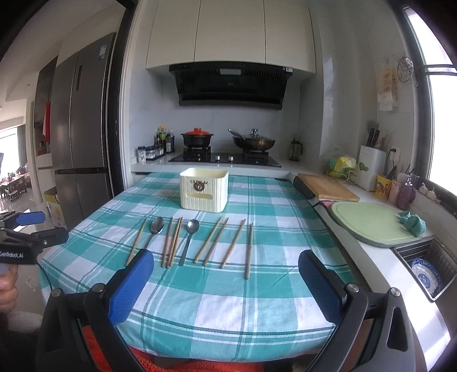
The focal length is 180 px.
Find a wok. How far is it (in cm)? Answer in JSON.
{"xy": [256, 142], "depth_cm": 114.0}
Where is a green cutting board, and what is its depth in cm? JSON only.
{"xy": [375, 224], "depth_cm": 40.5}
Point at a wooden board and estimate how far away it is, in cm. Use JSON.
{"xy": [326, 187], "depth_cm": 68.9}
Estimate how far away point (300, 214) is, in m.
0.624
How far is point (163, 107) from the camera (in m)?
1.423
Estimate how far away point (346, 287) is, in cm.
6.6
